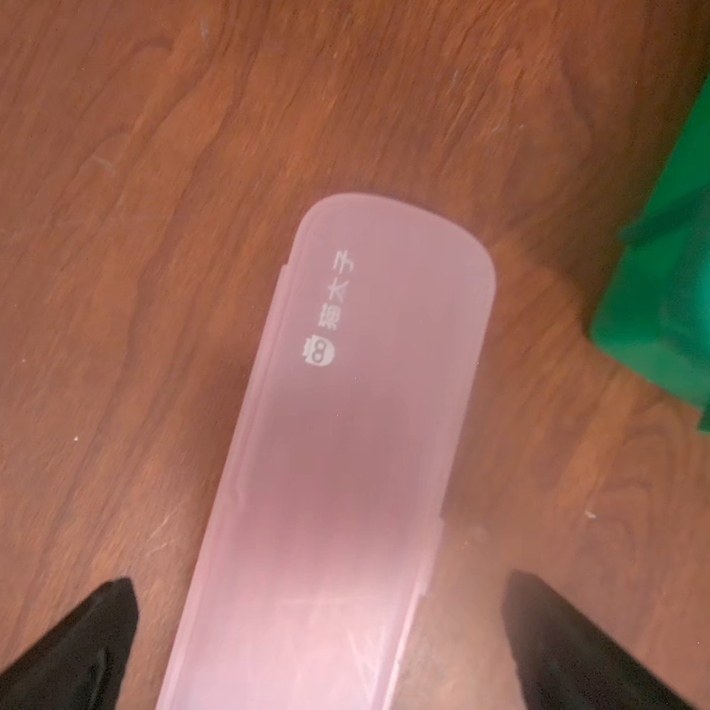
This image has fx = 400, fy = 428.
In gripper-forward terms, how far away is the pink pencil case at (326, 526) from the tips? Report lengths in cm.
3.5 centimeters
